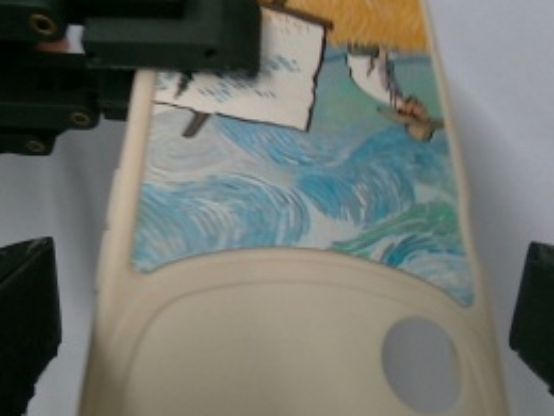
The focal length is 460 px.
Depth to the spot at x=160, y=350, please. I need it in centimetres. Number only.
8.9

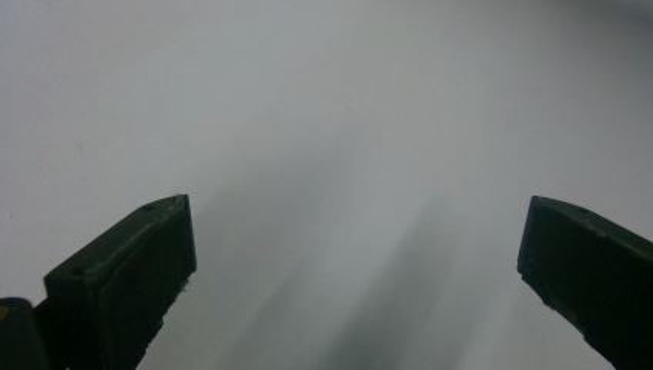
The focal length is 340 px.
Depth to the spot at x=495, y=313, please. I need it in centimetres. Number only.
13.7

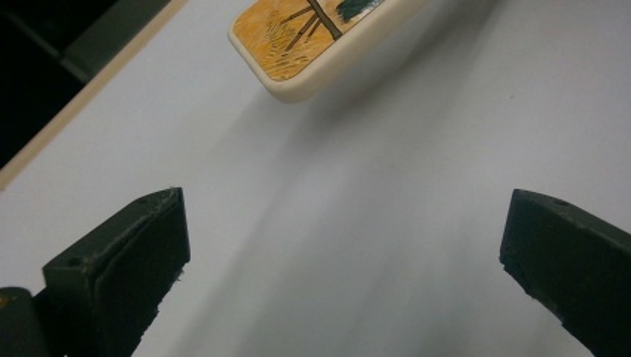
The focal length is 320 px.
Depth to the spot at x=573, y=155, please. I need it in centimetres. Number only.
14.8

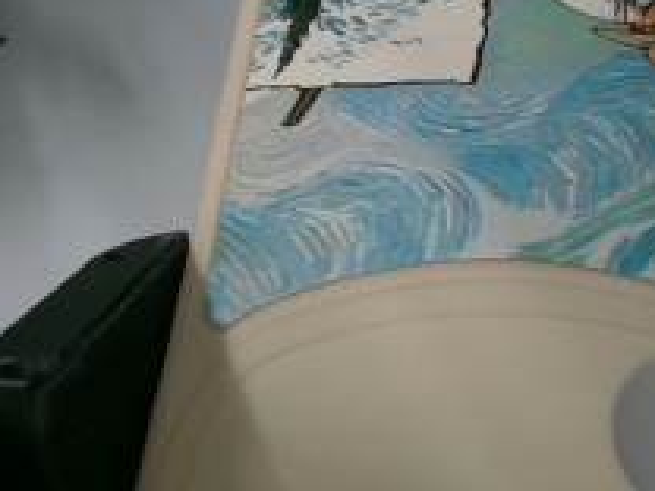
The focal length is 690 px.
Depth to the spot at x=344, y=203, please. I need it in centimetres. Number only.
8.3

